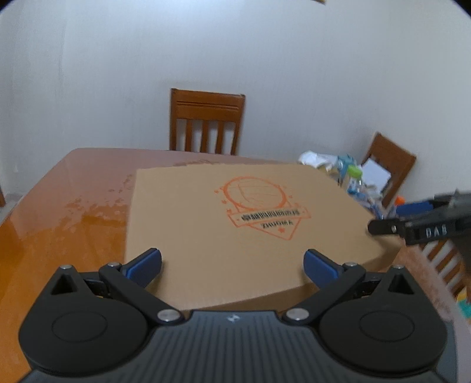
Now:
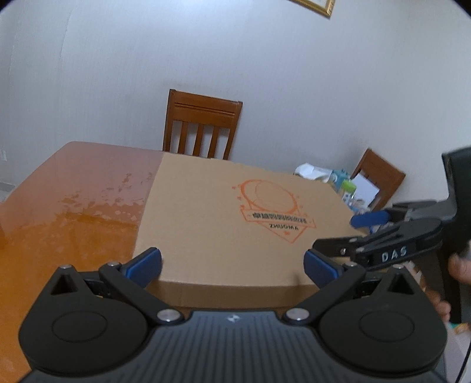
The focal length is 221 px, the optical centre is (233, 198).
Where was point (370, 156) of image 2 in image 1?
[379, 140]
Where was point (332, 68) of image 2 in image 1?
[332, 54]
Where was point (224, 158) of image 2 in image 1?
[231, 152]
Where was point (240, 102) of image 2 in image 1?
[243, 95]
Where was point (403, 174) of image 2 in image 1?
[414, 157]
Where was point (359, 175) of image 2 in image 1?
[370, 160]
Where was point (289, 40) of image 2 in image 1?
[286, 29]
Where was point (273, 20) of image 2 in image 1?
[267, 10]
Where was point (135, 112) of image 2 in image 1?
[139, 114]
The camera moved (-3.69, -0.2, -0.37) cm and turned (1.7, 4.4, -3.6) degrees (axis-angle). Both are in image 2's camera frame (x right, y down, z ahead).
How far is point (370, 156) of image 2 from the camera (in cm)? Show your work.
Same point in image 1: (379, 140)
Lens distortion: too large to triangulate
Depth ≈ 125.7 cm
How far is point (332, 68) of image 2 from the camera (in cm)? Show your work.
Same point in image 1: (332, 54)
Lens distortion: too large to triangulate
Depth ≈ 103.7 cm
